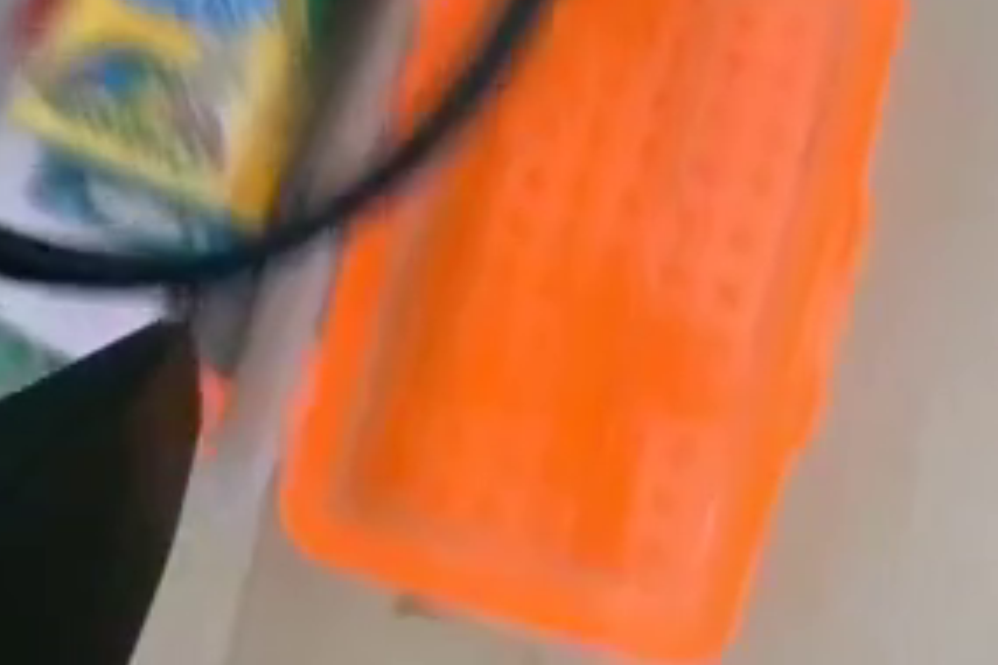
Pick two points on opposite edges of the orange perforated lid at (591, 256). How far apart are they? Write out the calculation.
True span ≈ 14.7 cm
Endpoints: (398, 203), (841, 325)
Span in pixels = √((841 − 398)² + (325 − 203)²) = 459 px
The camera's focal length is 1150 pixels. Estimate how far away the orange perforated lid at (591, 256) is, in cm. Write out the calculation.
Distance = focal length × true span ÷ span in pixels = 1150 × 14.7 ÷ 459 = 36.8 cm
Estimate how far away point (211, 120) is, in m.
0.322
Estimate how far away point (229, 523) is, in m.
0.361
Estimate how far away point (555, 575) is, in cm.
35.1
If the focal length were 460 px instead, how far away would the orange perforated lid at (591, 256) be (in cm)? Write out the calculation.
Distance = focal length × true span ÷ span in pixels = 460 × 14.7 ÷ 459 = 14.7 cm
